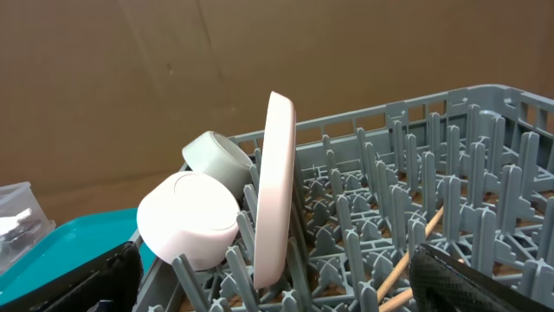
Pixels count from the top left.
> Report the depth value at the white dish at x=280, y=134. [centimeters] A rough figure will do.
The camera is 21 cm from the white dish at x=280, y=134.
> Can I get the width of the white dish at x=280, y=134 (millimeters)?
It measures about 23 mm.
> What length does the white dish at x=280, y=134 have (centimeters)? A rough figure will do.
Looks like 15 cm.
